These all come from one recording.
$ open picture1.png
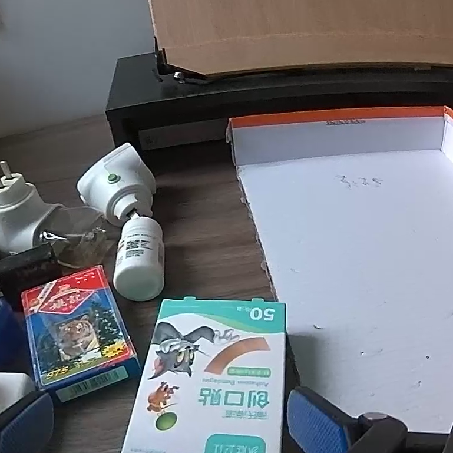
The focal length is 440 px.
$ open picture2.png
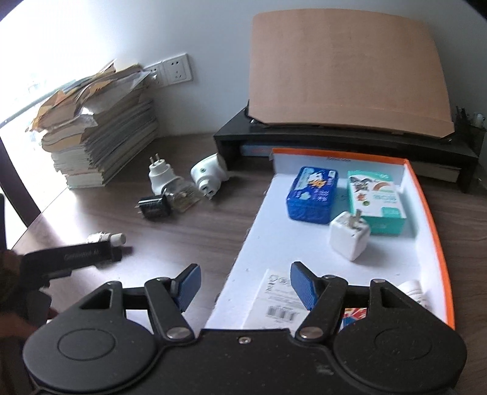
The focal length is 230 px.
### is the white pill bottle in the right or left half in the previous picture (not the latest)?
left

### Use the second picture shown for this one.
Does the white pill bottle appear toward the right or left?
right

